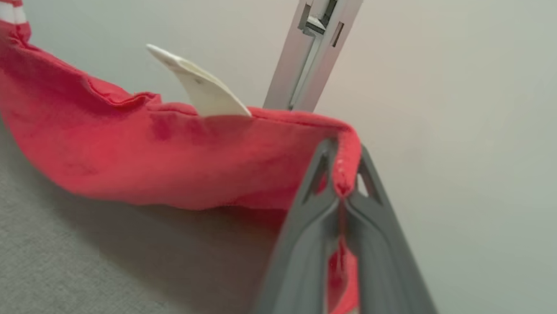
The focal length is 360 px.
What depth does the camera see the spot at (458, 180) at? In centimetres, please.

48.8 cm

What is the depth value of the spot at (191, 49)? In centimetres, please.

56.7 cm

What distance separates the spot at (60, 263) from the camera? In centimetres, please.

22.1 cm

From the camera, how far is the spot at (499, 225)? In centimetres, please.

49.2 cm

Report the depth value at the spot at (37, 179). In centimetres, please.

26.5 cm

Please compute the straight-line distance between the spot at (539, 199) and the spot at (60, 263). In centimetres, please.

53.7 cm

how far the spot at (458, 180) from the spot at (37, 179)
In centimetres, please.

47.7 cm

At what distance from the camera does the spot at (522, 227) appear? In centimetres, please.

48.0 cm

